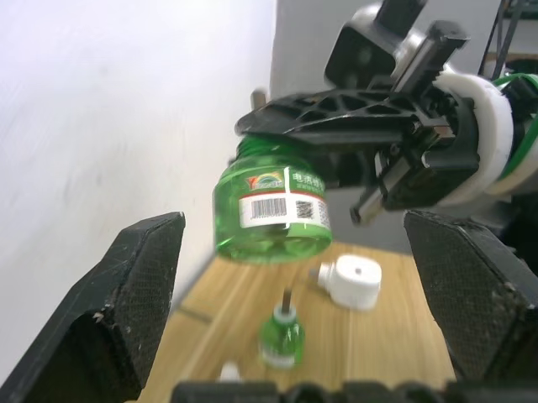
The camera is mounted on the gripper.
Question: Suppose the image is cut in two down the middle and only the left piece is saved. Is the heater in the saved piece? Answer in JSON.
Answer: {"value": "no"}

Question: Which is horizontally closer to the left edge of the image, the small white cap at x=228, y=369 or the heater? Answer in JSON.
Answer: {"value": "the small white cap"}

